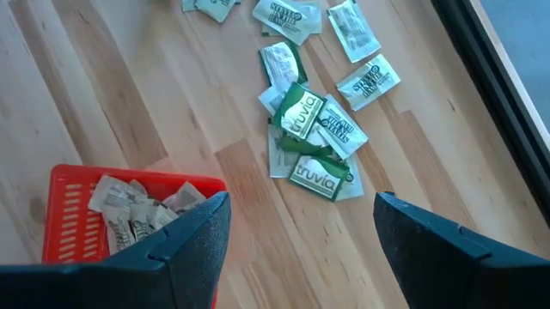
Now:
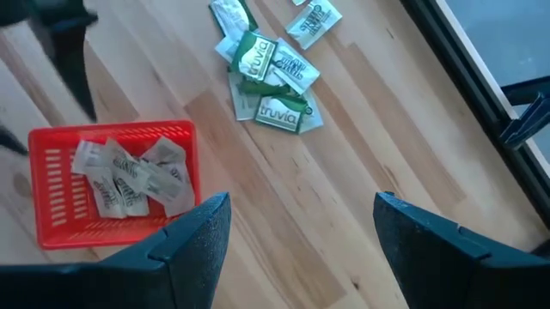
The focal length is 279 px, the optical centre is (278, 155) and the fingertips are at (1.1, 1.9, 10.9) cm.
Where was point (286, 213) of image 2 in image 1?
[307, 284]
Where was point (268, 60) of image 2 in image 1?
[313, 117]
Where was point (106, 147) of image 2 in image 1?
[129, 185]
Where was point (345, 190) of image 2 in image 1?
[378, 271]
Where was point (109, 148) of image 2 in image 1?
[131, 187]
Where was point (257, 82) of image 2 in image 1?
[298, 140]
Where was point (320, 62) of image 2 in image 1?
[369, 126]
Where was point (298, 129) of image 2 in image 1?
[335, 196]
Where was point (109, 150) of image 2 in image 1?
[130, 190]
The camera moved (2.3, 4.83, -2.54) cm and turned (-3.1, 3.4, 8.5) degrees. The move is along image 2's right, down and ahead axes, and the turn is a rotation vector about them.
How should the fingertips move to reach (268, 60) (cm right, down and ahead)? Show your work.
Match in image 1: (313, 117)
Lens distortion: small
Corrected for the turn = (313, 117) rotated by (3.1, -3.4, -8.5) degrees = (289, 98)
Disparity in y = 98 − 60 = 38 px
Pixels from centre = 98 − 155 = -57 px
Depth = (focal length × move down − pixels from centre × move ahead) ÷ disparity = (279 × 4.83 − (-57) × (-2.54)) ÷ 38 = (1347.57 − 144.78) ÷ 38 = 1202.79 ÷ 38 = 31.7 cm
Right of the camera = (x − centre x) × depth ÷ focal length = (268 − 278) × 31.7 ÷ 279 = -1.1 cm
Down from the camera = (y − centre y) × depth ÷ focal length = (60 − 155) × 31.7 ÷ 279 = -10.8 cm
From the fingertips = (right, down, depth) − fingertips = (-1.1, -10.8, 31.7) − (1.1, 1.9, 10.9) = (-2.2, -12.7, 20.8) cm
Between the fingers? no
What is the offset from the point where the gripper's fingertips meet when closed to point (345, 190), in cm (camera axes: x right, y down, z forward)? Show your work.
Match in image 1: (378, 271)
Lens distortion: small
Corrected for the turn = (378, 271) rotated by (3.1, -3.4, -8.5) degrees = (372, 237)
Disparity in y = 237 − 190 = 47 px
Pixels from centre = 237 − 155 = 82 px
Depth = (focal length × move down − pixels from centre × move ahead) ÷ disparity = (279 × 4.83 − 82 × (-2.54)) ÷ 47 = (1347.57 − (-208.28)) ÷ 47 = 1555.85 ÷ 47 = 33.1 cm
Right of the camera = (x − centre x) × depth ÷ focal length = (345 − 278) × 33.1 ÷ 279 = 7.9 cm
Down from the camera = (y − centre y) × depth ÷ focal length = (190 − 155) × 33.1 ÷ 279 = 4.2 cm
From the fingertips = (right, down, depth) − fingertips = (7.9, 4.2, 33.1) − (1.1, 1.9, 10.9) = (6.8, 2.3, 22.2) cm
Between the fingers? no
